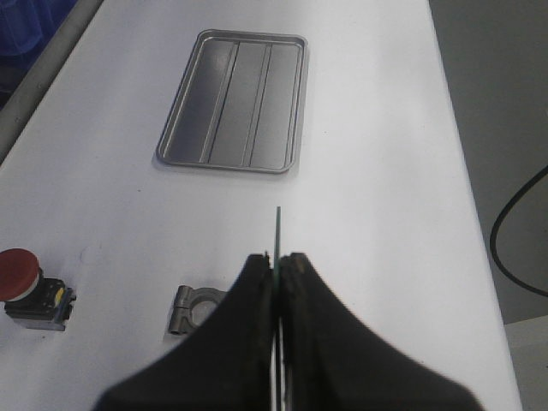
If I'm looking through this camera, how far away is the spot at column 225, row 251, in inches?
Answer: ~15.0 inches
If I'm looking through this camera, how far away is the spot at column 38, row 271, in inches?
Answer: ~11.6 inches
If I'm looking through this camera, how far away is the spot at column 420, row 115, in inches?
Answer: ~19.2 inches
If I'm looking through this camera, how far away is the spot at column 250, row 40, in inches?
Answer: ~22.4 inches
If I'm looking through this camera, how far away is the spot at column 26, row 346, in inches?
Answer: ~13.0 inches
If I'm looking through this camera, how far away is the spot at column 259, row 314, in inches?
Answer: ~3.5 inches
